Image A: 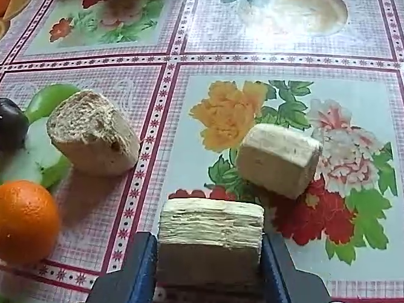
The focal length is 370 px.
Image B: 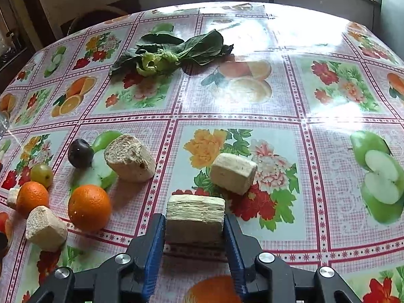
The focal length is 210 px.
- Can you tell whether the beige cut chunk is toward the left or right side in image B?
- Left.
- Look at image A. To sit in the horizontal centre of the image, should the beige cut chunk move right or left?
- Right.
